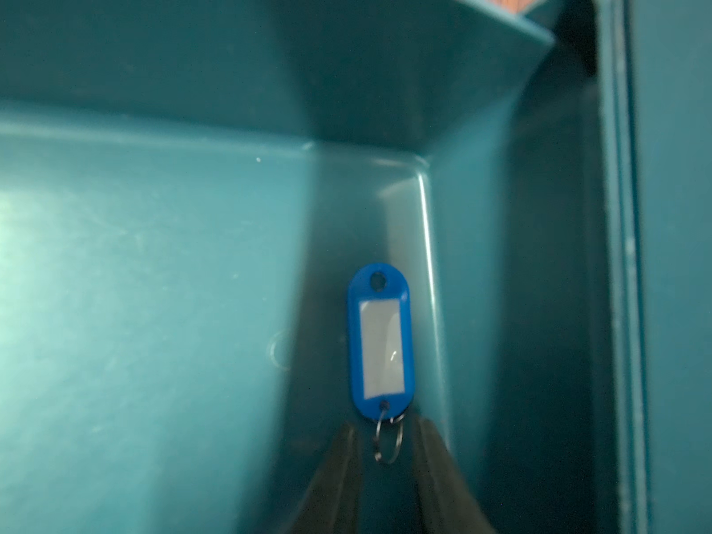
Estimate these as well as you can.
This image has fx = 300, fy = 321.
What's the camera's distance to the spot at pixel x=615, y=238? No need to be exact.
2 in
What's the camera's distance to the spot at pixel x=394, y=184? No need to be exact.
5 in
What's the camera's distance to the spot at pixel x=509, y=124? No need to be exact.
3 in
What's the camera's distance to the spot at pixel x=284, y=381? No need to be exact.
4 in
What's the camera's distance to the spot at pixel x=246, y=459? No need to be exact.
4 in
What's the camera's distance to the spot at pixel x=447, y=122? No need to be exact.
4 in
